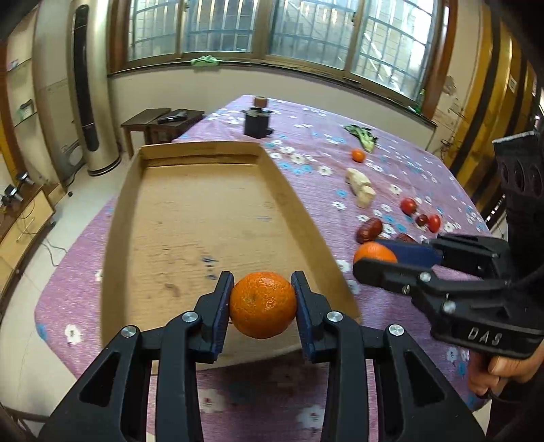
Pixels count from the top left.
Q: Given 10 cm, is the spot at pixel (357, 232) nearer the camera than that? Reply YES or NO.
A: NO.
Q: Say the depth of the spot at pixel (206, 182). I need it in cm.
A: 29 cm.
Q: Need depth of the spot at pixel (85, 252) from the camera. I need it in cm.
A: 18 cm.
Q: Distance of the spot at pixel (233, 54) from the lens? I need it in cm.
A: 116 cm.
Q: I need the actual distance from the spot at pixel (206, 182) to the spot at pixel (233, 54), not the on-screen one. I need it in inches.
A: 57 in.
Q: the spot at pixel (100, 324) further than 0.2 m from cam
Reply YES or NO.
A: NO.
